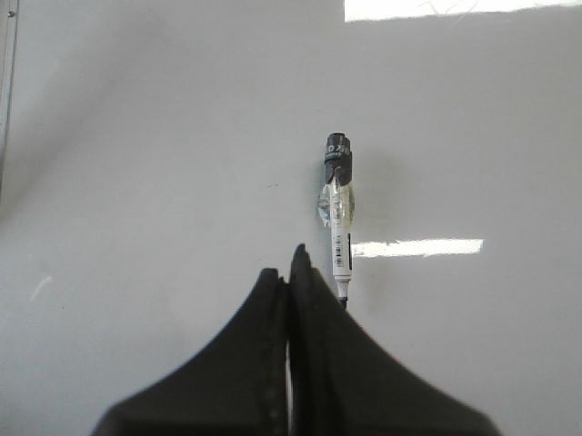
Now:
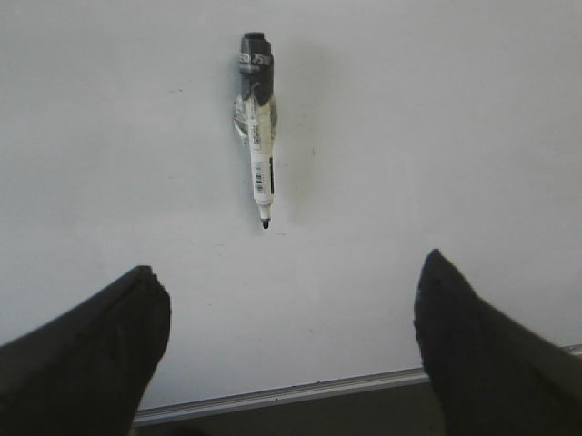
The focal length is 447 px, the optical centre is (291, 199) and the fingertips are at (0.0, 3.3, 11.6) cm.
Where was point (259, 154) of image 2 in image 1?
[339, 228]
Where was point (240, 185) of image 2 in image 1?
[320, 270]
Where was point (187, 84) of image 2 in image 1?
[282, 181]
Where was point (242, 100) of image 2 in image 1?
[326, 185]
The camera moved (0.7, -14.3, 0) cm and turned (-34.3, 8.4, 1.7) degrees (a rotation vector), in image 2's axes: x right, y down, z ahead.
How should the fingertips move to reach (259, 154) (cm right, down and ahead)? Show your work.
Match in image 1: (339, 228)
Lens distortion: small
Without the rotation = (339, 228) rotated by (34.3, -8.4, -1.7) degrees = (270, -66)
Parallax in y = -66 − 154 = -220 px
Pixels from centre = -66 − 199 = -265 px
Depth = (focal length × move down − pixels from centre × move ahead) / parallax = (447 × (-14.3) − (-265) × 0) / (-220) = (-6392.1 − 0) / (-220) = -6392.1 / (-220) = 29.1 cm
Right of the camera = (x − centre x) × depth / focal length = (259 − 291) × 29.1 / 447 = -2.1 cm
Down from the camera = (y − centre y) × depth / focal length = (154 − 199) × 29.1 / 447 = -2.9 cm
Offset = (right, down, depth) − fingertips = (-2.1, -2.9, 29.1) − (0.0, 3.3, 11.6) = (-2.1, -6.2, 17.5) cm
Between the fingers? no
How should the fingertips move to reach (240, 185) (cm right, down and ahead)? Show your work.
Match in image 1: (320, 270)
Lens distortion: small
Without the rotation = (320, 270) rotated by (34.3, -8.4, -1.7) degrees = (250, -13)
Parallax in y = -13 − 185 = -198 px
Pixels from centre = -13 − 199 = -212 px
Depth = (focal length × move down − pixels from centre × move ahead) / parallax = (447 × (-14.3) − (-212) × 0) / (-198) = (-6392.1 − 0) / (-198) = -6392.1 / (-198) = 32.3 cm
Right of the camera = (x − centre x) × depth / focal length = (240 − 291) × 32.3 / 447 = -3.7 cm
Down from the camera = (y − centre y) × depth / focal length = (185 − 199) × 32.3 / 447 = -1.0 cm
Offset = (right, down, depth) − fingertips = (-3.7, -1.0, 32.3) − (0.0, 3.3, 11.6) = (-3.7, -4.3, 20.7) cm
Between the fingers? no
